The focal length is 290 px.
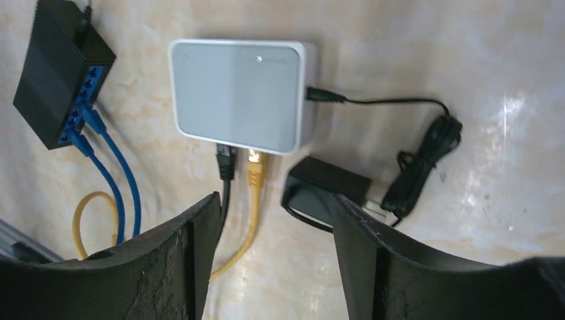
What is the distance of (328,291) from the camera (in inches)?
9.37

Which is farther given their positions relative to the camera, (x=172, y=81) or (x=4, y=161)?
(x=4, y=161)

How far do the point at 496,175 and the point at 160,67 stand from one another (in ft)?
0.820

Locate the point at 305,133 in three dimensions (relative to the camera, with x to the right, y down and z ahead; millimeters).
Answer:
(15, -19, 189)

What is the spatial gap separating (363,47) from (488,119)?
0.079 meters

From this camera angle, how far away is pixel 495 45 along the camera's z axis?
0.141 meters

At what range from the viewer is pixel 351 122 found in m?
0.185

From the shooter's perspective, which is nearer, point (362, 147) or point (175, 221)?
point (175, 221)

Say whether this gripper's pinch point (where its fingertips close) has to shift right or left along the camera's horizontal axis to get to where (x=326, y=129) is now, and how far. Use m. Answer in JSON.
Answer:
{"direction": "right", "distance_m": 0.033}

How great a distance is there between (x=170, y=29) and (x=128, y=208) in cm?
20.6

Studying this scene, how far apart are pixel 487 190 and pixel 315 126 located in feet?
0.356

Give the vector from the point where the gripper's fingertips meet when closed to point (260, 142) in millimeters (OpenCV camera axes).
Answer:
(-11, -34, 44)

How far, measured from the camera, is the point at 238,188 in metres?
0.243

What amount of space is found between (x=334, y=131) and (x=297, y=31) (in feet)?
0.222

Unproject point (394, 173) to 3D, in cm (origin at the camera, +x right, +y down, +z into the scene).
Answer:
(7.1, 0.7, 18.4)

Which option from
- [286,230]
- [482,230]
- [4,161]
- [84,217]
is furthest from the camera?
[4,161]

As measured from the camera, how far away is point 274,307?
27.2 centimetres

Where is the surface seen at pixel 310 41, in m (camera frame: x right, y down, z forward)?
(0.018, -0.076, 0.179)

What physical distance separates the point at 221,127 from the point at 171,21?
0.095 meters

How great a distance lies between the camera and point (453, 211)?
17.5 centimetres

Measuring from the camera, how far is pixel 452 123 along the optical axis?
0.490 feet

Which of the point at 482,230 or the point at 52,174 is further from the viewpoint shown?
the point at 52,174

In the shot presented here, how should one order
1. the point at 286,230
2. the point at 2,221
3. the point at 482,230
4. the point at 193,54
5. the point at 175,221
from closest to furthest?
the point at 175,221 < the point at 482,230 < the point at 193,54 < the point at 286,230 < the point at 2,221

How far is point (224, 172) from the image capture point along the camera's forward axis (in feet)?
0.737

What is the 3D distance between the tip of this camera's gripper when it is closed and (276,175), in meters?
0.075

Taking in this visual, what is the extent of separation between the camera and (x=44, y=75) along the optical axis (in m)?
0.267

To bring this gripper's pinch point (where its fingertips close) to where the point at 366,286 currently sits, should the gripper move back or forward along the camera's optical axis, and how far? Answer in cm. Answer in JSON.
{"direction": "back", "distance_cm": 5.9}
